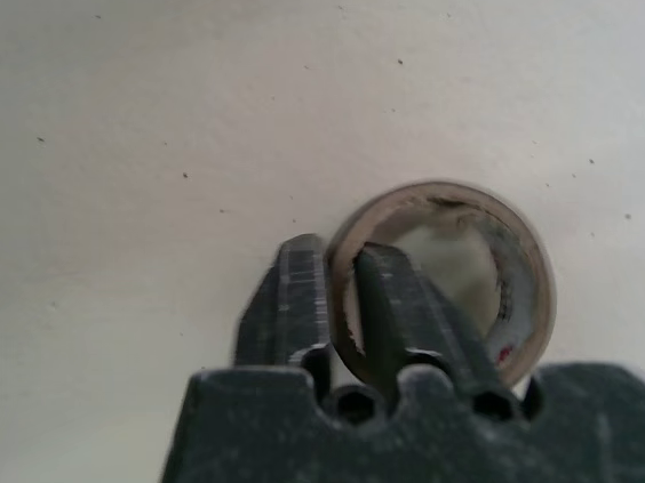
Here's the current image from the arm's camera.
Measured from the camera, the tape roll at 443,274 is 11.3 cm away.
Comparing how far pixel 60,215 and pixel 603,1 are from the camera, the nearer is pixel 60,215.
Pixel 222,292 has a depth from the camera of 10.9 cm.
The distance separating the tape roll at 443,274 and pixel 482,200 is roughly 2.1 cm.
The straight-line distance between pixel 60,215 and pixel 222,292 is 4.3 cm.
